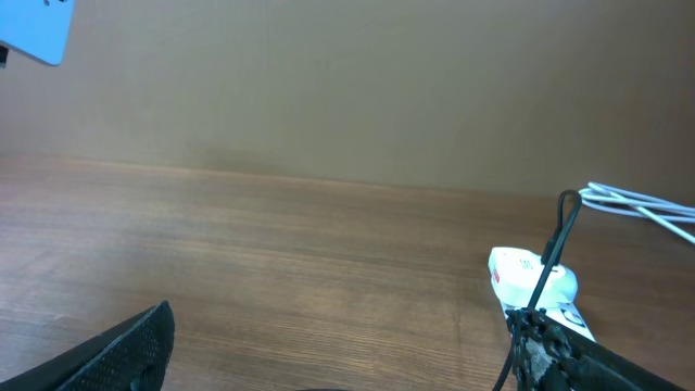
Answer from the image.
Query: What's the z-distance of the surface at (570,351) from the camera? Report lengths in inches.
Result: The surface at (570,351) sits about 2.8 inches away.
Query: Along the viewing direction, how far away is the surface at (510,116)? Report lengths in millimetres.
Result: Estimated at 570 millimetres.
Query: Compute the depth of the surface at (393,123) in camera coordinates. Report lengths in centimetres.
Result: It's 59.8 centimetres away.
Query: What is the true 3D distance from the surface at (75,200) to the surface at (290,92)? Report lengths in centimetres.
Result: Approximately 38.0 centimetres.
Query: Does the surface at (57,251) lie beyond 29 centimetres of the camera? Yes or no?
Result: yes
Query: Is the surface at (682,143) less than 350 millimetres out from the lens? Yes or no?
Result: no
